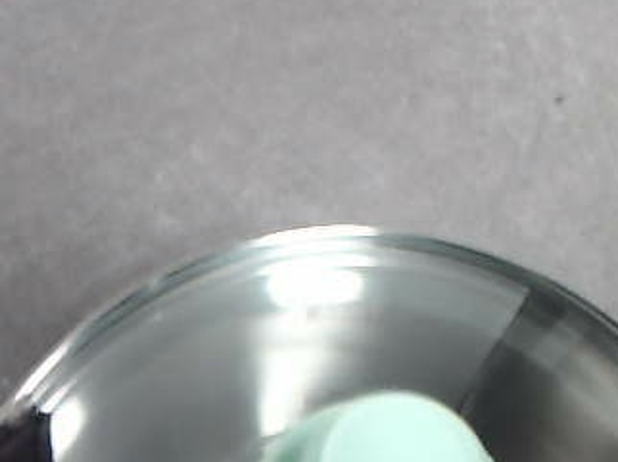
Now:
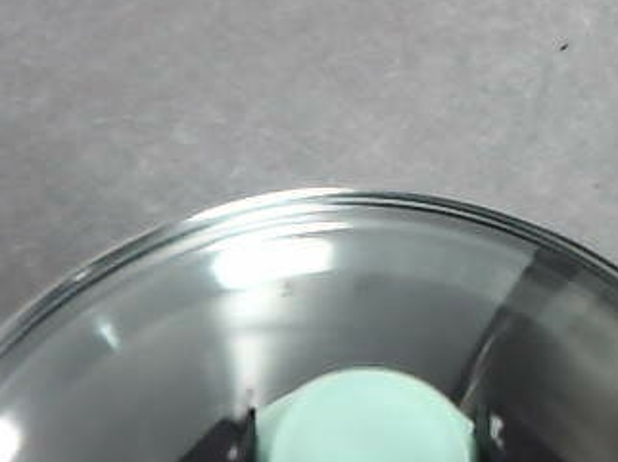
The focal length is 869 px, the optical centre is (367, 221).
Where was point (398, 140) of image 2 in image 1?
[400, 175]
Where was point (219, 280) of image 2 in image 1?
[258, 303]
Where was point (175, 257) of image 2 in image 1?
[225, 279]
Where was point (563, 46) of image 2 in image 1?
[558, 99]
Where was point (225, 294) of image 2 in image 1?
[262, 316]
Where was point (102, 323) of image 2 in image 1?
[162, 330]
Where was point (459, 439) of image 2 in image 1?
moved
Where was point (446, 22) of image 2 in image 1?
[450, 66]
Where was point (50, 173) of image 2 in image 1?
[70, 180]
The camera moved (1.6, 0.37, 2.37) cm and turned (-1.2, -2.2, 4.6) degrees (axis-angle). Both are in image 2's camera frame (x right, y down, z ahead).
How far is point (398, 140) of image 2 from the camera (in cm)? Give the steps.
In image 1: (400, 175)
Lens distortion: small
Corrected for the turn = (400, 175) rotated by (1.2, 2.2, -4.6) degrees = (429, 153)
Disparity in x = 429 - 398 = 31 px
Pixels from centre = 429 - 367 = 62 px
Depth = (focal length × move right - pixels from centre × move ahead) / disparity = (869 × 1.6 - 62 × 2.37) / 31 = (1390.4 - 146.94) / 31 = 1243.46 / 31 = 40.1 cm
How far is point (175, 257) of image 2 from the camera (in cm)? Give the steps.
In image 1: (225, 279)
Lens distortion: small
Corrected for the turn = (225, 279) rotated by (1.2, 2.2, -4.6) degrees = (264, 270)
Disparity in x = 264 - 175 = 89 px
Pixels from centre = 264 - 367 = -103 px
Depth = (focal length × move right - pixels from centre × move ahead) / disparity = (869 × 1.6 - (-103) × 2.37) / 89 = (1390.4 - (-244.11)) / 89 = 1634.51 / 89 = 18.4 cm
